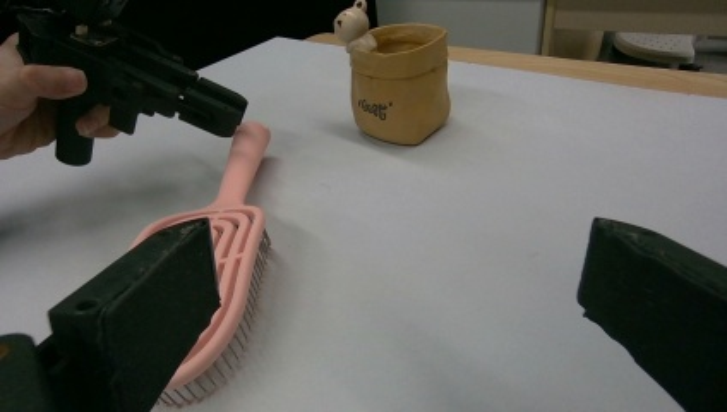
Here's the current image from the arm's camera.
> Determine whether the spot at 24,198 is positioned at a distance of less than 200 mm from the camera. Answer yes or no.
no
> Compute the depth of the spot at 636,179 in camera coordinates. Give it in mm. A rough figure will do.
I'd say 232 mm.
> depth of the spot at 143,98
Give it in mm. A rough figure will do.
Looks like 245 mm.
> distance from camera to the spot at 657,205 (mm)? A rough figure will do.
Somewhere near 212 mm.
